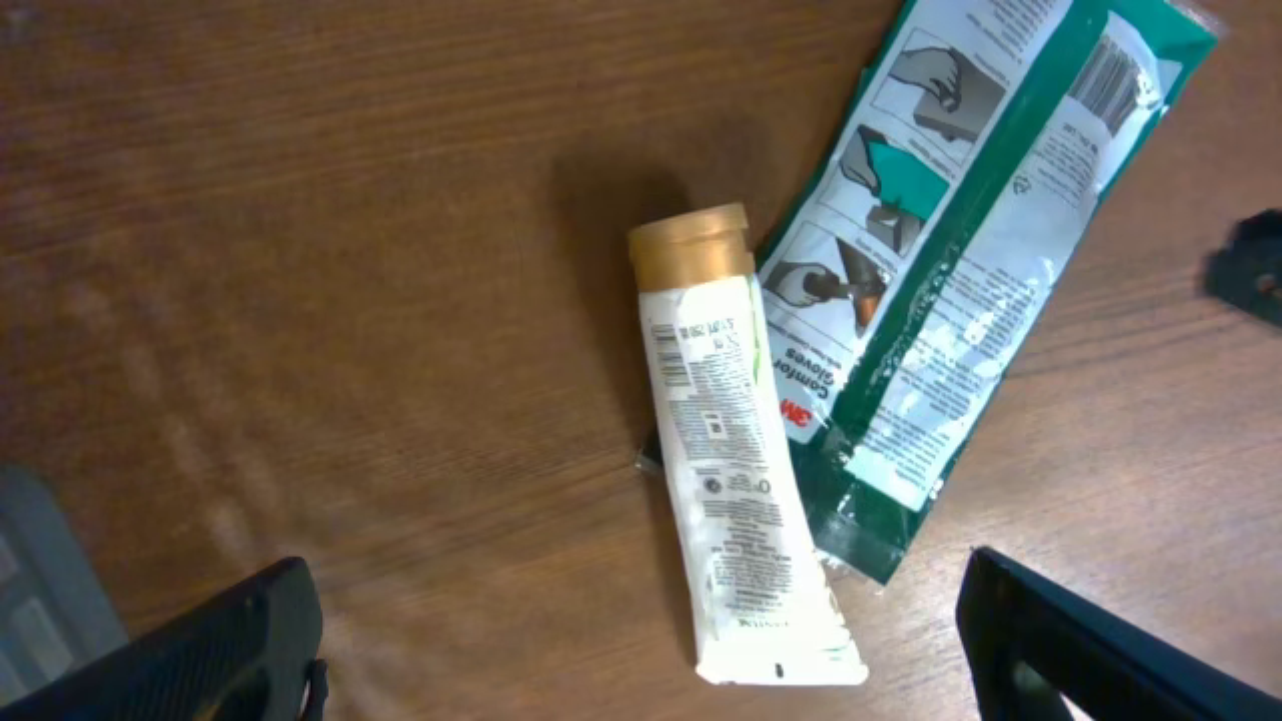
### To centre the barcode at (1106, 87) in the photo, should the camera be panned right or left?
right

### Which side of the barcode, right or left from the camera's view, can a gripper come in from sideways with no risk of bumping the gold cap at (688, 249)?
right

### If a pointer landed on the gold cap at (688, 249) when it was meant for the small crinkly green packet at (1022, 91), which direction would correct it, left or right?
right

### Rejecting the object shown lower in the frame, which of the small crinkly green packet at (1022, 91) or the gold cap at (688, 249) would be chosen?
the small crinkly green packet

